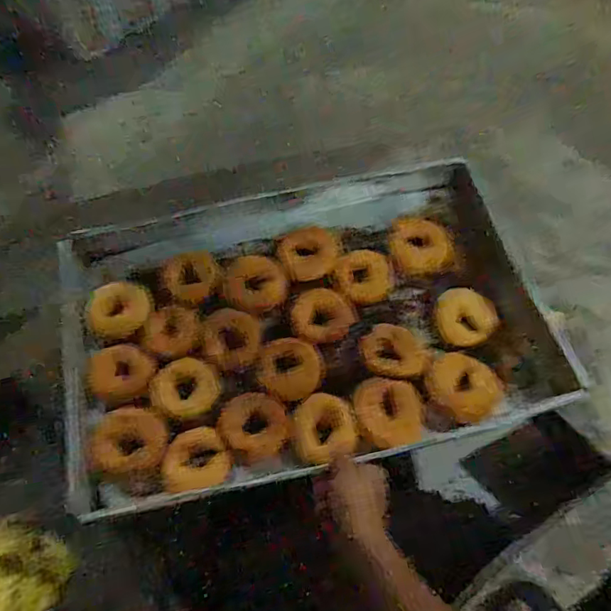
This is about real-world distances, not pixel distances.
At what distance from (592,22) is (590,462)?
27.90 inches

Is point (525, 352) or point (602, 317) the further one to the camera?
point (602, 317)

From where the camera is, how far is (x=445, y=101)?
107.1 cm

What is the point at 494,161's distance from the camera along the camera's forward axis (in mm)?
1003

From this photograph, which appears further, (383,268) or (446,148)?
(446,148)

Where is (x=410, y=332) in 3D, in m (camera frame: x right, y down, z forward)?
(0.143, 0.036, 0.727)

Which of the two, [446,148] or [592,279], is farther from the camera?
[446,148]

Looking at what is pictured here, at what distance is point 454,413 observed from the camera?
67.1 centimetres

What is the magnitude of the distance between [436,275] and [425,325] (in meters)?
0.077

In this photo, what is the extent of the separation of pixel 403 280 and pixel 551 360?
0.725 ft

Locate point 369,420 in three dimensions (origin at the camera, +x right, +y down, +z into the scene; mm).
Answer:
(79, 144, 665)

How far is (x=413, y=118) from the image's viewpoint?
1.054 metres

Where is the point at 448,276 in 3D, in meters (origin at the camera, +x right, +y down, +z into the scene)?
(0.204, -0.041, 0.759)

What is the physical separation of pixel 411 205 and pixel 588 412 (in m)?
0.373

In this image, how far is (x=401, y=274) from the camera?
0.768 m

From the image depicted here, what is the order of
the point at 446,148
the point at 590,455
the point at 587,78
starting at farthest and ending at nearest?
the point at 446,148 > the point at 587,78 > the point at 590,455

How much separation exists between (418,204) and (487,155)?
30.1 cm

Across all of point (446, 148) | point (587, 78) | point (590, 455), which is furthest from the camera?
point (446, 148)

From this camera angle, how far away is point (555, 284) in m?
0.969

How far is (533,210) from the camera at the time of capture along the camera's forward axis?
973 mm

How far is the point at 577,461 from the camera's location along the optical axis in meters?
0.682

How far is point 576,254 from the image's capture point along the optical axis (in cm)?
94.5

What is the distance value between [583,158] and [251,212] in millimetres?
578
